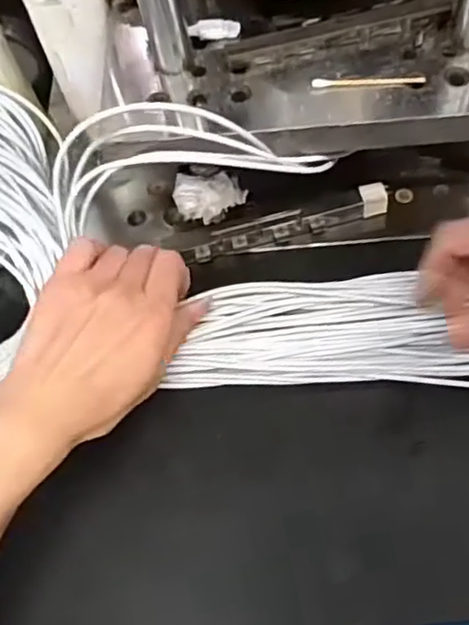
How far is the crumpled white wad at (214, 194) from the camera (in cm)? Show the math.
Opposite edges: (171, 196), (247, 196)
Real size ≈ 4.8 cm
Size in the image = 247 − 171 = 76 px
Focal length ≈ 630 px
Distance from the camera = focal length × real size ÷ size in the image = 630 × 4.8 ÷ 76 = 39.8 cm
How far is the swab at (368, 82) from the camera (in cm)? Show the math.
Opposite edges: (310, 84), (426, 80)
Real size ≈ 7.1 cm
Size in the image = √((426 − 310)² + (84 − 80)²) = 116 px
Distance from the camera = focal length × real size ÷ size in the image = 630 × 7.1 ÷ 116 = 38.6 cm
